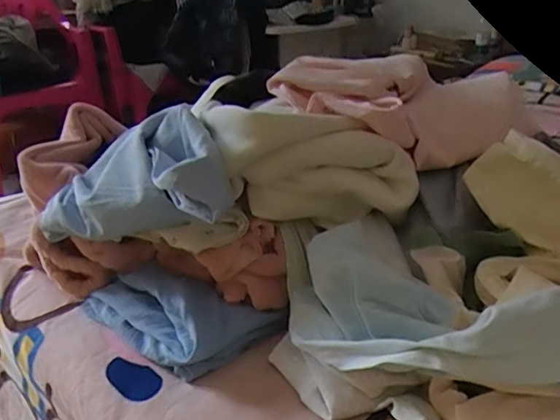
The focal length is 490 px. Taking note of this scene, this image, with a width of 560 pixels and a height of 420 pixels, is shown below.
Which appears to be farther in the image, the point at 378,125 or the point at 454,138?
the point at 454,138

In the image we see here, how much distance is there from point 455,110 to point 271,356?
0.349 metres

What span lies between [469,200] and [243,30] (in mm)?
1309

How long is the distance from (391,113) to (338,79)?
8.7cm

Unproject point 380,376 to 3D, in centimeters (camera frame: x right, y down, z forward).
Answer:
(9.2, 15.2, 44.5)

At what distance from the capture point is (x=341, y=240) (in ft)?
1.575

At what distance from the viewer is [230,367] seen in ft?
1.679

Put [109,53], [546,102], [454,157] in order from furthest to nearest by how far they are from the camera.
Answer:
[109,53] → [546,102] → [454,157]

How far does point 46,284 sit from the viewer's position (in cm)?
63.1

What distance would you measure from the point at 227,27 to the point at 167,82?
1.967ft

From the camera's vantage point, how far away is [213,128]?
1.699 ft

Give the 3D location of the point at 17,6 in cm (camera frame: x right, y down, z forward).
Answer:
(-114.3, -88.8, 213.2)

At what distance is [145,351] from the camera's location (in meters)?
0.518

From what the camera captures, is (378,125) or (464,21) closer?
(378,125)

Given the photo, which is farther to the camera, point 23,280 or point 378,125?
point 23,280

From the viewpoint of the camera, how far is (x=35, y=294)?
2.034 ft

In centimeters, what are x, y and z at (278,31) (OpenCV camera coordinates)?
(-0.4, -58.0, 159.1)

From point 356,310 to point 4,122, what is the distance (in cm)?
193.2

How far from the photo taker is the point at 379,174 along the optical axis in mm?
522

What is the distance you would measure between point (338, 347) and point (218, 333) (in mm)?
140

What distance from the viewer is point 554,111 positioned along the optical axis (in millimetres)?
1345

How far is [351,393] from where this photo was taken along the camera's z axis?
44.7 cm

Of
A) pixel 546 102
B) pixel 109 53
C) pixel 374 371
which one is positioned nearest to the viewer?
pixel 374 371
